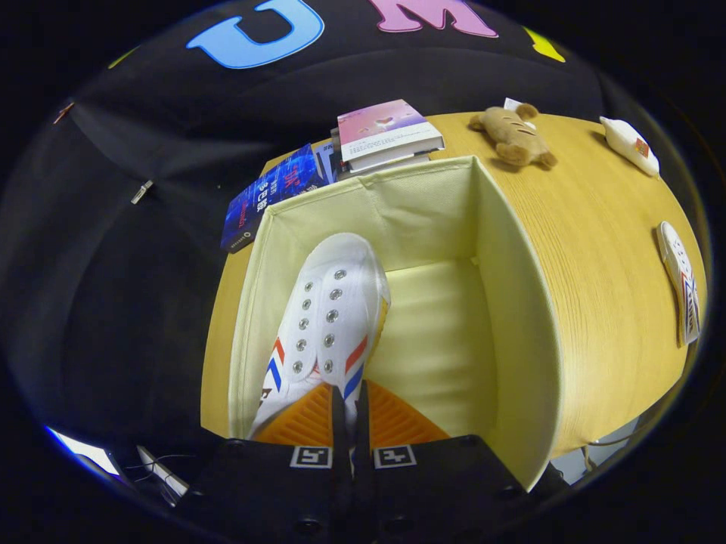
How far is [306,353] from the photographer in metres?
0.141

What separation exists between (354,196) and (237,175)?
740 millimetres

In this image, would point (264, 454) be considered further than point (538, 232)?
No

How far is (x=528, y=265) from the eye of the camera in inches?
4.70

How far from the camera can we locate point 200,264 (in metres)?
0.744

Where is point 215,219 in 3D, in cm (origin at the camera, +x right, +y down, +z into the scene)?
(-53.9, -22.8, 77.9)

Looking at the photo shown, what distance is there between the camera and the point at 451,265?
30.2cm

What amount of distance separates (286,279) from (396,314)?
14.6 cm

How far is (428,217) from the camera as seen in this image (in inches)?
8.95

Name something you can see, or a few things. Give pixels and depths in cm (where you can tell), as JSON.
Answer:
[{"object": "white sneaker", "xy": [333, 298], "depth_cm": 16.1}, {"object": "wooden table", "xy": [600, 227]}, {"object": "open pale-yellow fabric storage box", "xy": [515, 317], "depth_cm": 15.5}, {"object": "blue book", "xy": [271, 194], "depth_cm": 43.3}, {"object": "brown plush toy", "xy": [513, 134], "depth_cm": 31.0}, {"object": "pink cover", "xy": [386, 124], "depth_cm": 36.6}]

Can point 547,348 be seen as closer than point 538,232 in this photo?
Yes

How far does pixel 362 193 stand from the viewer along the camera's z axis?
20.2cm

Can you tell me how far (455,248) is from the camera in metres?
0.275

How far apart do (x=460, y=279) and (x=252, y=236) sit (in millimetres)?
388

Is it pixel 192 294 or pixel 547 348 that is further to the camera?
pixel 192 294

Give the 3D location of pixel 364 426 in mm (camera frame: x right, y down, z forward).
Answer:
(1, 76, 87)

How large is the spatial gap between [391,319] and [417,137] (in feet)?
0.988

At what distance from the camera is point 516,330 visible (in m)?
0.151
